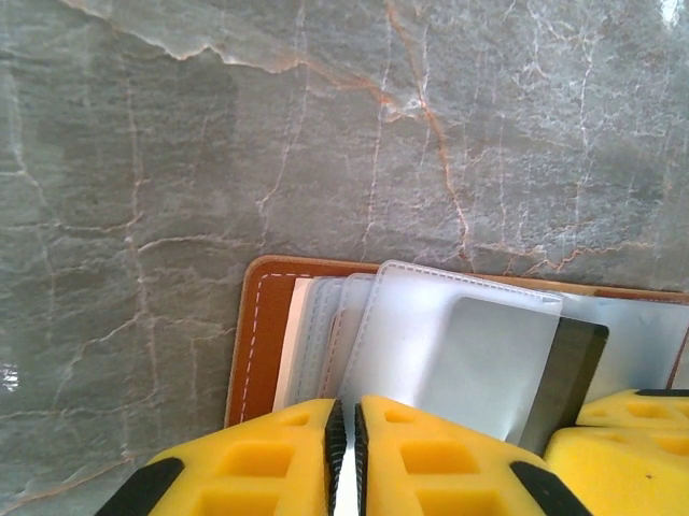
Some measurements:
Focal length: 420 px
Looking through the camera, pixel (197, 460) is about 6 centimeters away.
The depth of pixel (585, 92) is 10 centimeters.
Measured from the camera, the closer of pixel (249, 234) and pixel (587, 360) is pixel (249, 234).
